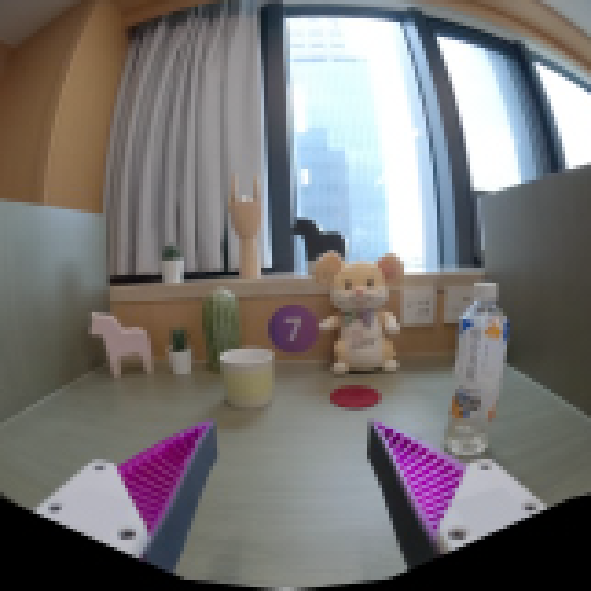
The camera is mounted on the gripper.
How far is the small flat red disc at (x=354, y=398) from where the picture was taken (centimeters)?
53.7 cm

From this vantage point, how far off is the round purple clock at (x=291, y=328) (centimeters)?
76.3 cm

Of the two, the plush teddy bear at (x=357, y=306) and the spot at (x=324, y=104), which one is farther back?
The spot at (x=324, y=104)

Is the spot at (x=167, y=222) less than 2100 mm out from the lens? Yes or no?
Yes

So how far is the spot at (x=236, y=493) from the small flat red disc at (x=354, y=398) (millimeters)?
293 mm

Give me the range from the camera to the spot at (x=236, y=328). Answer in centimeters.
69.6 cm

